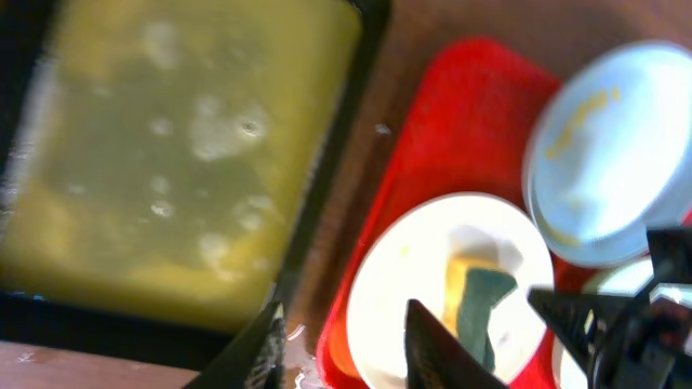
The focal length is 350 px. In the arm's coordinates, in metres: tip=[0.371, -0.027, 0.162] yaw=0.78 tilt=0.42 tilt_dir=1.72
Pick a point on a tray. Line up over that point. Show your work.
Tray: pixel (41, 323)
Going straight down, the gripper lands at: (288, 213)
Gap right in the picture: about -0.154 m
Gap up in the picture: about -0.062 m
Picture right, in the arm's axes = (cos(yaw), sin(yaw)) = (cos(0.78), sin(0.78)) = (0.711, 0.703)
Picture up, in the arm's axes = (-sin(yaw), cos(yaw)) = (-0.703, 0.711)
Move = gap right * picture right + gap up * picture up = -0.154 * (0.711, 0.703) + (-0.062) * (-0.703, 0.711) = (-0.066, -0.152) m
Target = tip + move = (0.371, -0.027) + (-0.066, -0.152) = (0.305, -0.179) m
Distance to move = sqrt((-0.066)^2 + (-0.152)^2) = 0.166 m
Lined up to begin with (within 0.02 m)? 0.166 >= 0.02, so no
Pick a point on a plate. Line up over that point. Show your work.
Plate: pixel (469, 225)
Going straight down, the gripper lands at: (288, 213)
Gap right in the picture: about 0.151 m
Gap up in the picture: about -0.015 m
Picture right, in the arm's axes = (cos(yaw), sin(yaw)) = (cos(0.78), sin(0.78)) = (0.711, 0.703)
Picture up, in the arm's axes = (-sin(yaw), cos(yaw)) = (-0.703, 0.711)
Move = gap right * picture right + gap up * picture up = 0.151 * (0.711, 0.703) + (-0.015) * (-0.703, 0.711) = (0.118, 0.095) m
Target = tip + move = (0.371, -0.027) + (0.118, 0.095) = (0.489, 0.068) m
Distance to move = sqrt(0.118^2 + 0.095^2) = 0.151 m
Lined up to begin with (within 0.02 m)? 0.151 >= 0.02, so no
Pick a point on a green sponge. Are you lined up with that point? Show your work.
Green sponge: pixel (491, 284)
Going straight down, the gripper lands at: (288, 213)
Gap right in the picture: about 0.163 m
Gap up in the picture: about -0.063 m
Picture right, in the arm's axes = (cos(yaw), sin(yaw)) = (cos(0.78), sin(0.78)) = (0.711, 0.703)
Picture up, in the arm's axes = (-sin(yaw), cos(yaw)) = (-0.703, 0.711)
Move = gap right * picture right + gap up * picture up = 0.163 * (0.711, 0.703) + (-0.063) * (-0.703, 0.711) = (0.160, 0.070) m
Target = tip + move = (0.371, -0.027) + (0.160, 0.070) = (0.531, 0.043) m
Distance to move = sqrt(0.160^2 + 0.070^2) = 0.175 m
Lined up (within 0.02 m)? 0.175 >= 0.02, so no
